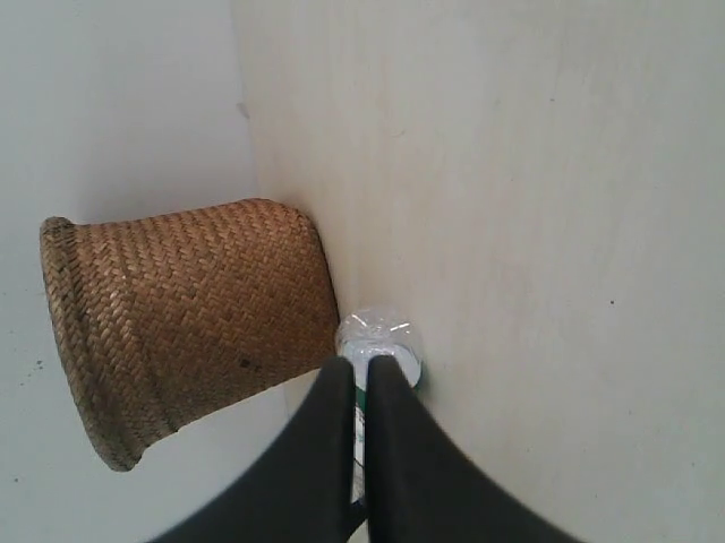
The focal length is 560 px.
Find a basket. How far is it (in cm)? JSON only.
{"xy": [192, 317], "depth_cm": 48.8}
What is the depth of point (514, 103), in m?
0.240
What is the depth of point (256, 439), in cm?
99.2
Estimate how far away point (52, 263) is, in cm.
47.8
